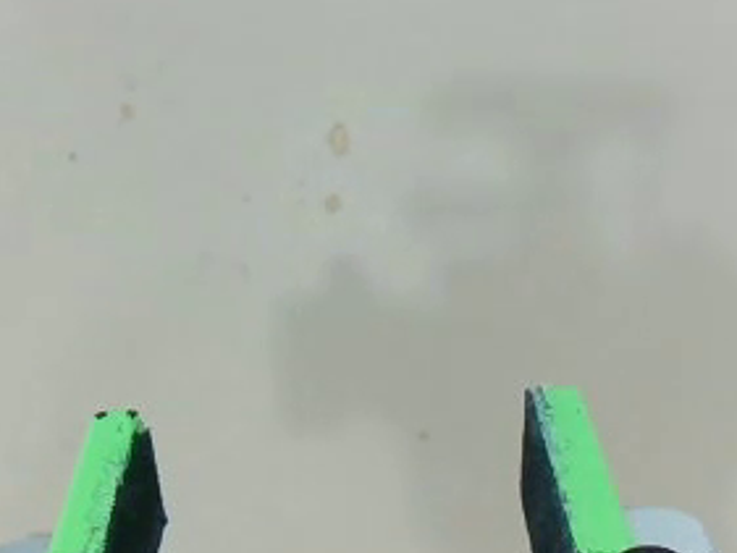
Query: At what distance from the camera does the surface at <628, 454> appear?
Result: 33.5 centimeters.
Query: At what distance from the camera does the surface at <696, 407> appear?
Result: 33.2 centimeters.
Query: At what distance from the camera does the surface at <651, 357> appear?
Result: 33.1 centimeters.
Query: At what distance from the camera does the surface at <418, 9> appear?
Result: 32.2 centimeters.
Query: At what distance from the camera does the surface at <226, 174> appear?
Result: 33.3 centimeters.
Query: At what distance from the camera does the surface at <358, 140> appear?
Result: 32.9 centimeters.
